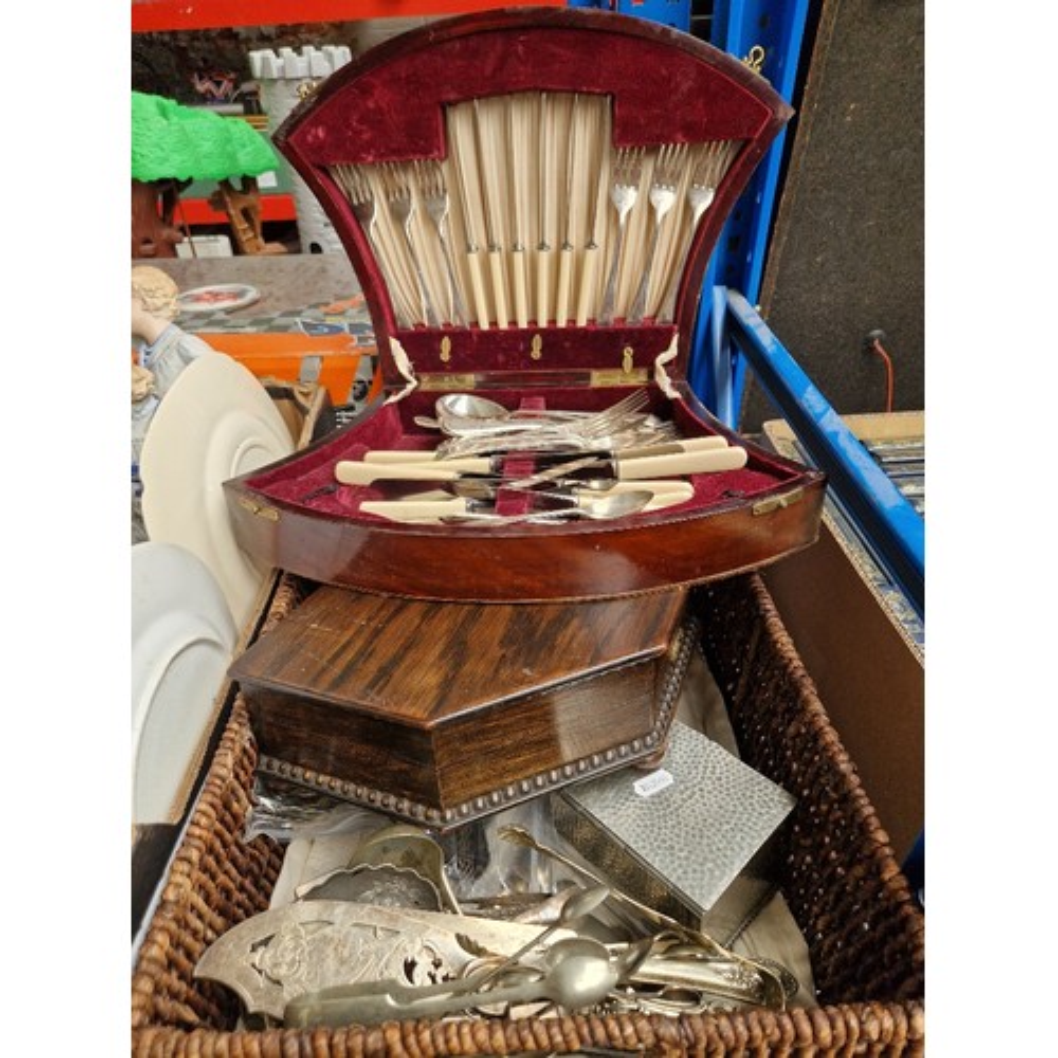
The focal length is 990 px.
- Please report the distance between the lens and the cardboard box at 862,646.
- 0.795 m
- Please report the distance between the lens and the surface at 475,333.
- 0.966 m
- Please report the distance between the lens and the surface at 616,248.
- 0.948 m
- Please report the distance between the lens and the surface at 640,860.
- 0.664 m
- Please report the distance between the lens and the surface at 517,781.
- 0.677 m
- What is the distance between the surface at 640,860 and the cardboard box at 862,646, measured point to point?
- 0.266 m
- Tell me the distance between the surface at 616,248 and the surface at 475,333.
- 0.158 m
